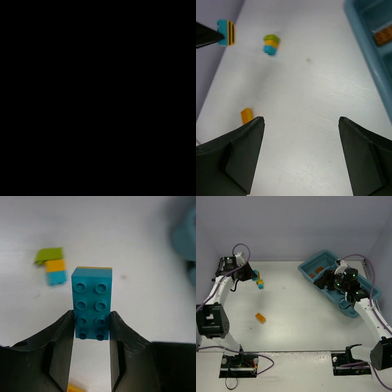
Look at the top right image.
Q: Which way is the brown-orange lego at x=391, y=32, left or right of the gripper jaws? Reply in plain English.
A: My answer: right.
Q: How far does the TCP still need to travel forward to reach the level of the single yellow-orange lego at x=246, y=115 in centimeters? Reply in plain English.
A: About 21.3 cm along the axis.
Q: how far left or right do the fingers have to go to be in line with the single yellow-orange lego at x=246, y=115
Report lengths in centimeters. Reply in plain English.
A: About 17.5 cm to the left, I think.
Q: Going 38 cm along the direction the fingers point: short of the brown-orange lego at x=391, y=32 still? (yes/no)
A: No
